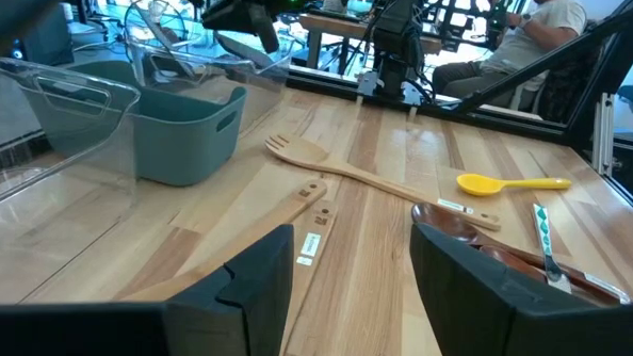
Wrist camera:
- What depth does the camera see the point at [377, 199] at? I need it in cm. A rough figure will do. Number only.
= 40
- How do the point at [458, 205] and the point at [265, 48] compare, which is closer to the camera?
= point at [458, 205]
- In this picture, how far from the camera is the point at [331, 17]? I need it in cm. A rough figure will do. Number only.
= 195
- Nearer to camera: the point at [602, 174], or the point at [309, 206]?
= point at [309, 206]
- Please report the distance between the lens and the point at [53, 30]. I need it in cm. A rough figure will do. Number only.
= 310
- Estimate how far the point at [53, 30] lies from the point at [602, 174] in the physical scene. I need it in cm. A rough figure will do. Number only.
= 401
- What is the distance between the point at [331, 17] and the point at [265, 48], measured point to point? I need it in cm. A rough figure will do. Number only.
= 166
